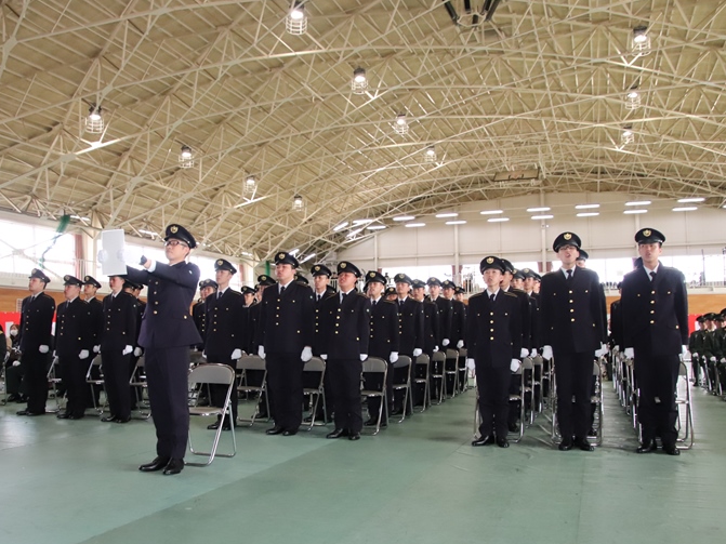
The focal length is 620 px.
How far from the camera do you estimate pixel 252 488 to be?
436 cm

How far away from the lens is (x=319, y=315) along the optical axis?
7.15 metres

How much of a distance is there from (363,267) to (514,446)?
33383 millimetres

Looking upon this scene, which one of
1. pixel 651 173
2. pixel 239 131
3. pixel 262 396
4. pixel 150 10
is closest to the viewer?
pixel 262 396

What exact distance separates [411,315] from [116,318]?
12.7ft

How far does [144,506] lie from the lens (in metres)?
3.91

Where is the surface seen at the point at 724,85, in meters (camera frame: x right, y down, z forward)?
(10.70, -5.51, 18.62)

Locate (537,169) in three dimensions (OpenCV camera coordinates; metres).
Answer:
(8.83, -5.21, 31.58)

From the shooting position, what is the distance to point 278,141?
2465 centimetres

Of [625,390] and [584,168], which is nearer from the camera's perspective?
[625,390]

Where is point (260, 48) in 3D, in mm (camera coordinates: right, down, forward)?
(-2936, -6388, 17577)

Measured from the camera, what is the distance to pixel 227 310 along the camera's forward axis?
7679mm

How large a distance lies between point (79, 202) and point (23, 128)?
4.69m

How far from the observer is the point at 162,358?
16.4ft

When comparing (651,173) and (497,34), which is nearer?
(497,34)

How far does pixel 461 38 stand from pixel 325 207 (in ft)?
49.0

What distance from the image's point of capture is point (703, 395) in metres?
11.9

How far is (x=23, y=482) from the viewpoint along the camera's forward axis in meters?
4.57

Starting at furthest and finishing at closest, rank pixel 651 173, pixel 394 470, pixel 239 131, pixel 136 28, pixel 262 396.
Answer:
1. pixel 651 173
2. pixel 239 131
3. pixel 136 28
4. pixel 262 396
5. pixel 394 470

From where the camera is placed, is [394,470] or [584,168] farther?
[584,168]

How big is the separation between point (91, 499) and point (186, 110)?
1731 centimetres

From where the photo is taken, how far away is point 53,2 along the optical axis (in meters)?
13.9

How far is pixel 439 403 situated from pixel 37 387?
19.5ft
